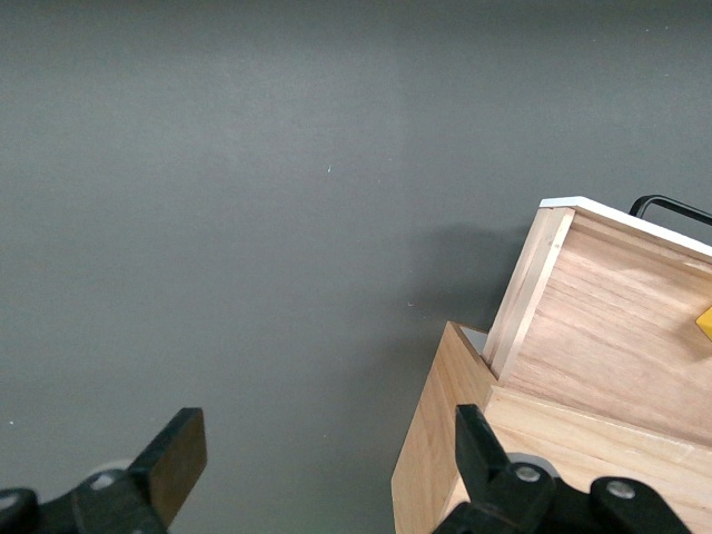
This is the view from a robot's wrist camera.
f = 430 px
[request] pixel (245, 516) further from lens than pixel (185, 120)
[reply] Yes.
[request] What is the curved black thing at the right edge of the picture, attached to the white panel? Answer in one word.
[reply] Handle
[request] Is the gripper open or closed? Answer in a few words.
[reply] It is open.
[request] How far from the camera would you say pixel (343, 277) is (mm)? Tell me briefly.
[reply] Looks like 573 mm.
[request] Distance of pixel (484, 95) from camera < 350 mm?
[reply] No.
[request] Can you tell if pixel (177, 73) is closer to the camera than the drawer side wall @ (534, 290)?
[reply] No.
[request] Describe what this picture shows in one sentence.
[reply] Two black gripper fingers reach in from the bottom of the view, near a light wooden box-like piece with a white edge and a black handle, against a plain grey surface.
